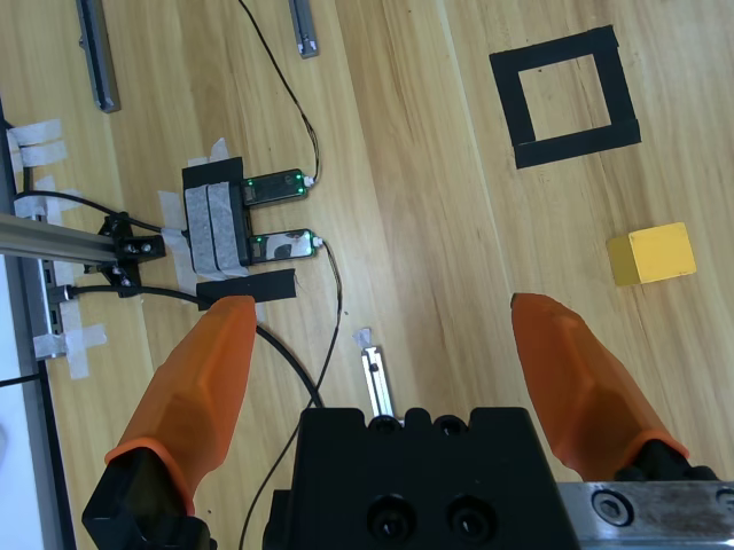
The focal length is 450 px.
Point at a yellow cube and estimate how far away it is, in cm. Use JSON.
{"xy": [650, 254], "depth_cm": 32.5}
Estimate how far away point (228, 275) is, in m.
0.391
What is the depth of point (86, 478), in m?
0.397
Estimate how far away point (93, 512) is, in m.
0.072
